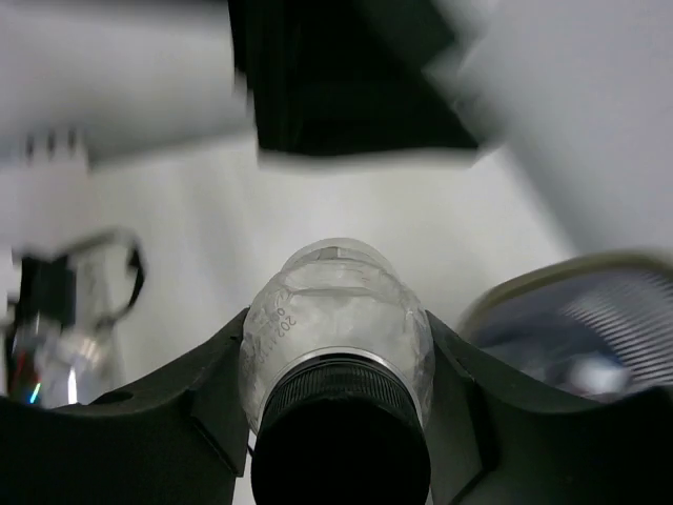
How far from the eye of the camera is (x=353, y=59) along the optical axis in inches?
4.76

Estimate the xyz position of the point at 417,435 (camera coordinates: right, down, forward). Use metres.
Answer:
(0.013, 0.032, 0.074)

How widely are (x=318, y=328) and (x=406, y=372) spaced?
0.023 metres

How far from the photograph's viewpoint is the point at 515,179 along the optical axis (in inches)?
27.76

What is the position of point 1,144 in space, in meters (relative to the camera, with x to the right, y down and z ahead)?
(-0.520, -0.171, 0.621)

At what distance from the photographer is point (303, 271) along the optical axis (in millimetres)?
116

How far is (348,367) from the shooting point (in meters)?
0.083

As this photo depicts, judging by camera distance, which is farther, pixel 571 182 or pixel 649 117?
pixel 571 182

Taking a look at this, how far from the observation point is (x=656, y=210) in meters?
0.620

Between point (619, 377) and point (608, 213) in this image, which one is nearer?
point (619, 377)

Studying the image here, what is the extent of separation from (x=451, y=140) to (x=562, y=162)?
2.394 ft

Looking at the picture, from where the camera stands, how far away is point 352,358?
0.288 feet

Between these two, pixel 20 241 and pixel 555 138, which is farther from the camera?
pixel 555 138

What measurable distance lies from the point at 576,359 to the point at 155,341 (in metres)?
0.494

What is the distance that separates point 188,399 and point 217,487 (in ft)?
0.099

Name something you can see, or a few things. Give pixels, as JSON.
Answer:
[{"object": "clear black-capped bottle", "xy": [337, 342]}]

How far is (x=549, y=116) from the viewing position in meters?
0.758

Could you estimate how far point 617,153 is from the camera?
2.145ft
